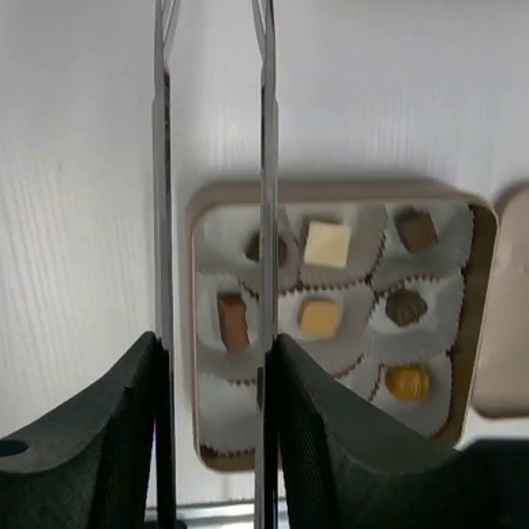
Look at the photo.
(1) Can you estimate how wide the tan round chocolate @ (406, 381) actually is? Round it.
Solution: roughly 3 centimetres
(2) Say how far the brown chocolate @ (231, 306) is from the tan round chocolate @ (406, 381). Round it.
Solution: About 14 centimetres.
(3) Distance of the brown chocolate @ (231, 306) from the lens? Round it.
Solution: Roughly 35 centimetres from the viewpoint.
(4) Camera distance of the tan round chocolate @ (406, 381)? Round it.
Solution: Approximately 39 centimetres.
